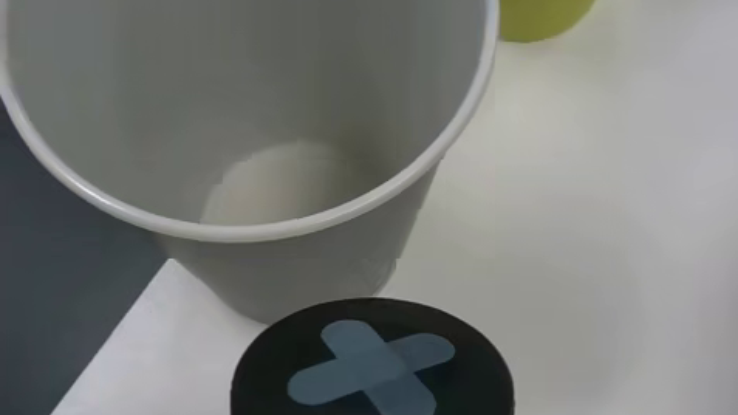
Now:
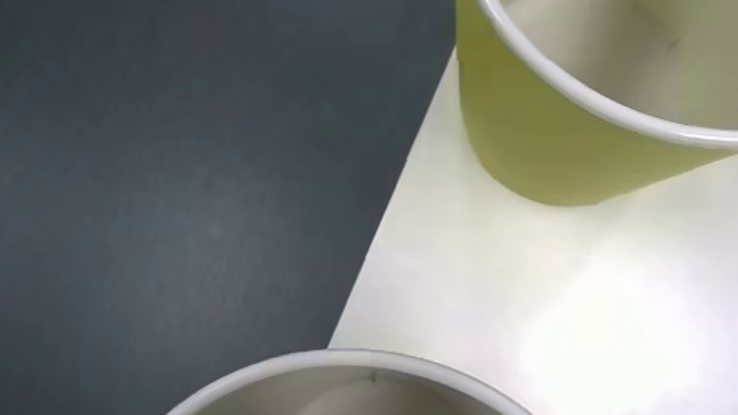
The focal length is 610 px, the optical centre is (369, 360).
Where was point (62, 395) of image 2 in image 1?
[0, 343]
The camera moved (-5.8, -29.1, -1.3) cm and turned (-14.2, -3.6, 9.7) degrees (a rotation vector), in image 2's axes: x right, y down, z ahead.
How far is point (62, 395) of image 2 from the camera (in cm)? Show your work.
In image 1: (0, 343)
Lens distortion: small
Corrected for the turn = (0, 343) rotated by (14.2, 3.6, -9.7) degrees = (32, 252)
Disparity in y = 252 - 395 = -143 px
Pixels from centre = 252 - 360 = -108 px
Depth = (focal length * move down - pixels from centre * move ahead) / disparity = (610 * (-29.1) - (-108) * (-1.3)) / (-143) = (-17751 - 140.4) / (-143) = -17891.4 / (-143) = 125.1 cm
